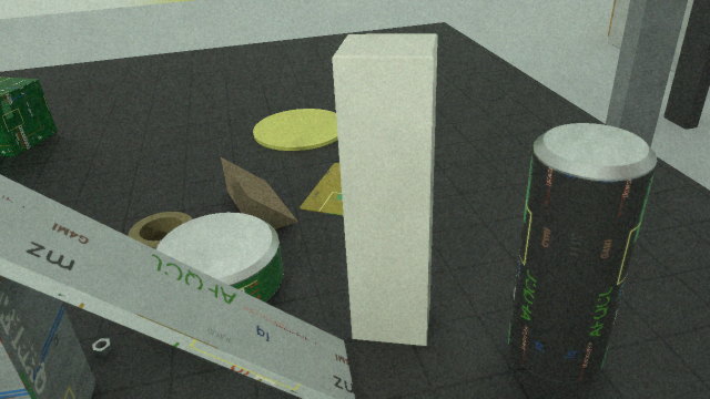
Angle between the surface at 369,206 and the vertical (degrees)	0 degrees
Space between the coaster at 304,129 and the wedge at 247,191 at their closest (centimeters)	6 centimetres
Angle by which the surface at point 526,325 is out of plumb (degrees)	0 degrees
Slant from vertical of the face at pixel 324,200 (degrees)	90 degrees
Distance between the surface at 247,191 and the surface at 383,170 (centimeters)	19 centimetres
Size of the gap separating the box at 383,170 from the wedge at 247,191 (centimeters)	11 centimetres
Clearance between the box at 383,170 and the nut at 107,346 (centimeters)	15 centimetres
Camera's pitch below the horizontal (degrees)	31 degrees
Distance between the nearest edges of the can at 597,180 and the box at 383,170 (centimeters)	5 centimetres
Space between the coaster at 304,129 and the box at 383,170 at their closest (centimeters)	24 centimetres
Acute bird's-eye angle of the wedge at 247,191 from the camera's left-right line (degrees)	63 degrees
